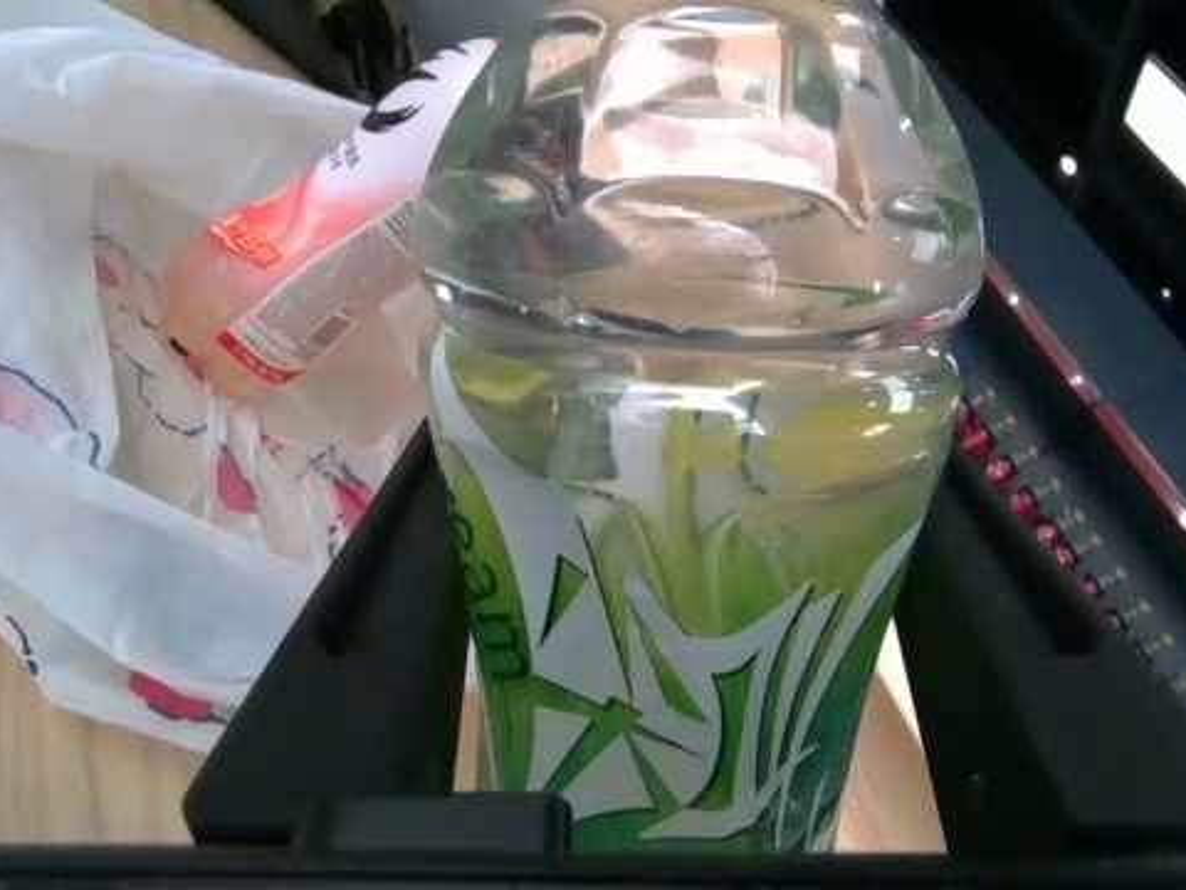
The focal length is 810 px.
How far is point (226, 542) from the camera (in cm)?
22.5
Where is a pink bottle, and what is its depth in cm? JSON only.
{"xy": [285, 275], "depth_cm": 30.4}
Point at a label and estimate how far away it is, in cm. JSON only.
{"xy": [302, 320], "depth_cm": 31.4}
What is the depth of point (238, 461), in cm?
31.7
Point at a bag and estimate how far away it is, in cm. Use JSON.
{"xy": [124, 508], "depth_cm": 20.6}
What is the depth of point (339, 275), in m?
0.31
